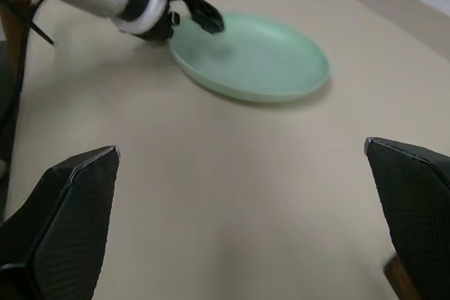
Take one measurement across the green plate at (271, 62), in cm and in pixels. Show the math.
Real span ≈ 18.3 cm
Opposite edges: (172, 38), (328, 77)
Span in pixels = sqrt((328 - 172)^2 + (77 - 38)^2) = 161 px
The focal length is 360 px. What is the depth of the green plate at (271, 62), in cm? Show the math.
Distance = focal length * real span / span in pixels = 360 * 18.3 / 161 = 40.9 cm
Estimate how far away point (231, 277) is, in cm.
21.4
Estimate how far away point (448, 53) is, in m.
0.56
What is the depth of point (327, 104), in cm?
37.8
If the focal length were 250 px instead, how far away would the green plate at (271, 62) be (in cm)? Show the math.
Distance = focal length * real span / span in pixels = 250 * 18.3 / 161 = 28.4 cm
